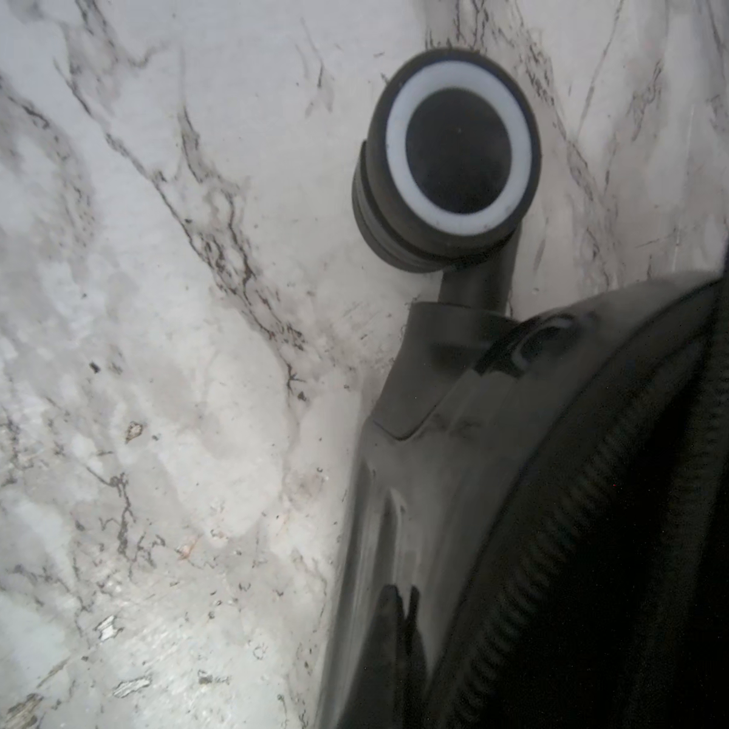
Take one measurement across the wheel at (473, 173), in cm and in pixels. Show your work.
Physical size ~ 5.0 cm
Edges: (367, 136), (534, 194)
Apparent size = sqrt((534 - 367)**2 + (194 - 136)**2) = 177 px
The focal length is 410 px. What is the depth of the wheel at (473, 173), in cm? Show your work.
Distance from the camera = focal length * physical size / apparent size = 410 * 5.0 / 177 = 11.6 cm
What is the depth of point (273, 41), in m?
0.141
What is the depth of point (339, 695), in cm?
15.6
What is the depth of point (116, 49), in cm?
12.5
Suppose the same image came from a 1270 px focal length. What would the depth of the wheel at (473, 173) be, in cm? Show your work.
Distance from the camera = focal length * physical size / apparent size = 1270 * 5.0 / 177 = 35.9 cm
